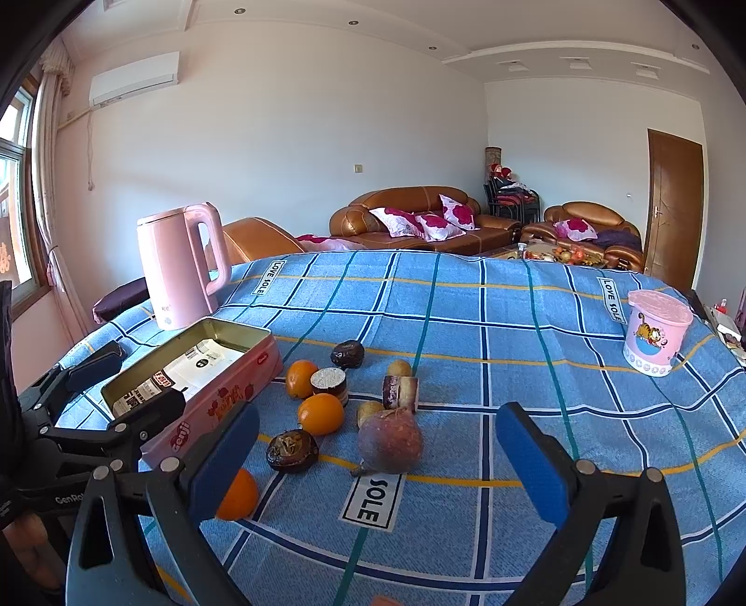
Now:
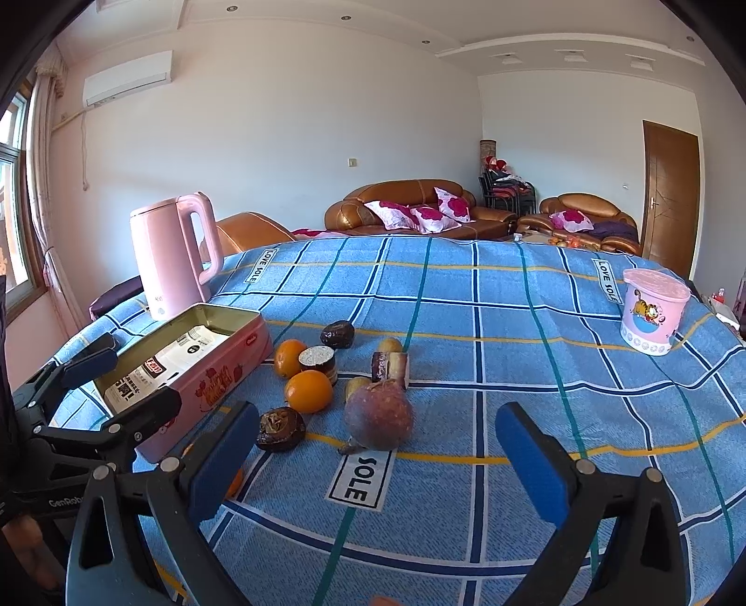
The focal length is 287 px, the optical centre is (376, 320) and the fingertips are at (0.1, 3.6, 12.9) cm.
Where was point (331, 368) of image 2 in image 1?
[342, 390]
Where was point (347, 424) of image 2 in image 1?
[360, 450]
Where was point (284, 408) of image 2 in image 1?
[297, 431]
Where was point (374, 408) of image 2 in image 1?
[387, 436]
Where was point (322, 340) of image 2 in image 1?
[332, 360]
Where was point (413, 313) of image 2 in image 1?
[421, 333]
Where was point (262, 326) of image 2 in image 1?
[273, 345]
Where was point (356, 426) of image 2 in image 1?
[370, 453]
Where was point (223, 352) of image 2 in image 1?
[235, 372]
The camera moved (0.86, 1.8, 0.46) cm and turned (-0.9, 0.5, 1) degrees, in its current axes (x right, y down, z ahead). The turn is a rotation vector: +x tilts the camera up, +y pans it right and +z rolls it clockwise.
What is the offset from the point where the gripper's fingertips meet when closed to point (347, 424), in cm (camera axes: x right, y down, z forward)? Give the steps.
Match in image 1: (360, 450)
Lens distortion: too large to triangulate
Depth ≈ 18.2 cm
Right of the camera ≈ -1.9 cm
Down from the camera ≈ 6.9 cm
Offset = (right, down, depth) - fingertips = (-1.9, 6.9, 18.2) - (0.1, 3.6, 12.9) = (-2.0, 3.3, 5.3) cm
If I closed now, would that point be between the fingertips? no
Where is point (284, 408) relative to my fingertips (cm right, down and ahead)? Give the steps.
Match in image 1: (297, 431)
Lens distortion: too large to triangulate
Depth ≈ 21.0 cm
Right of the camera ≈ -7.3 cm
Down from the camera ≈ 6.9 cm
Offset = (right, down, depth) - fingertips = (-7.3, 6.9, 21.0) - (0.1, 3.6, 12.9) = (-7.4, 3.3, 8.1) cm
If I closed now, would that point be between the fingertips? no
